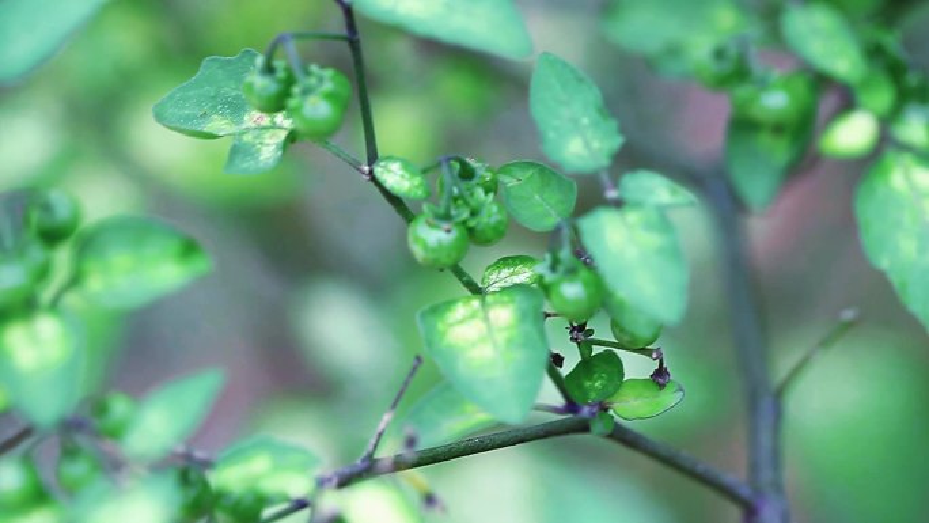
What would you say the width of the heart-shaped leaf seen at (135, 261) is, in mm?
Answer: 13 millimeters
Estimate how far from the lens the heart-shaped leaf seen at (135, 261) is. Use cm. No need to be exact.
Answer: 23 centimeters
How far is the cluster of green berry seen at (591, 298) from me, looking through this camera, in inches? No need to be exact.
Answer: 8 inches
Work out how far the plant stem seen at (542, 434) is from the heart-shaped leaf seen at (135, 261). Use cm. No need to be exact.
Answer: 6 centimeters
